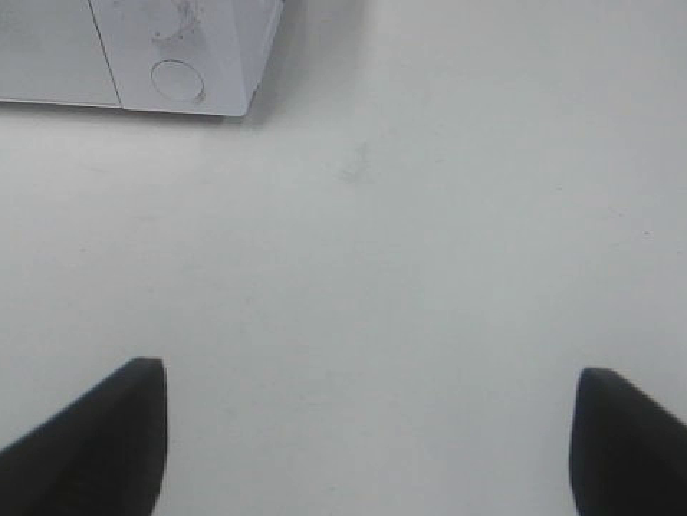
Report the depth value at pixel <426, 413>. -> about 39 centimetres
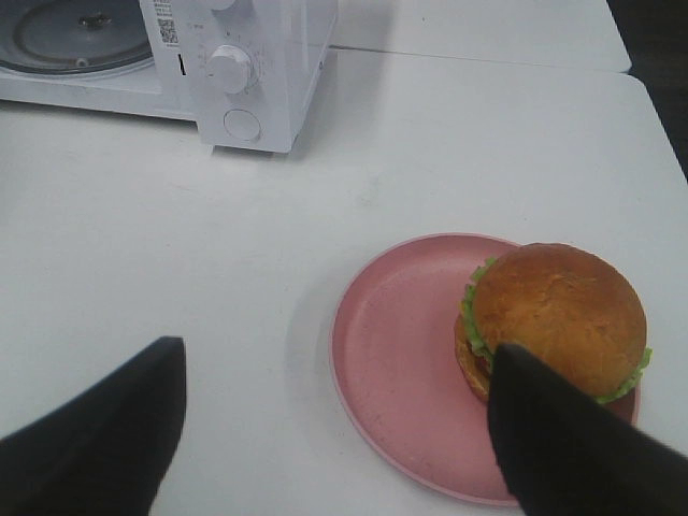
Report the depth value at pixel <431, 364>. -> about 39 centimetres
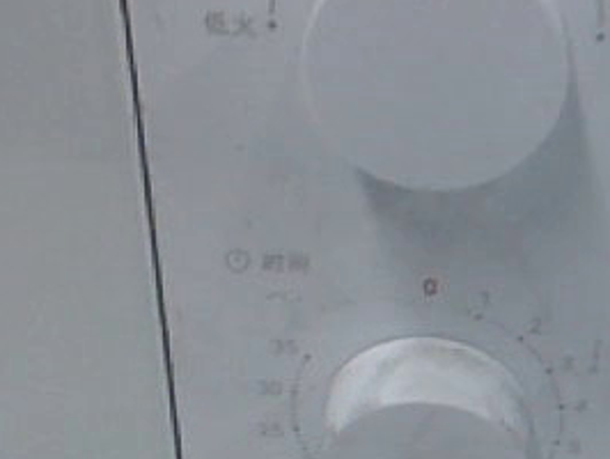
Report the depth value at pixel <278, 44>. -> about 18 centimetres
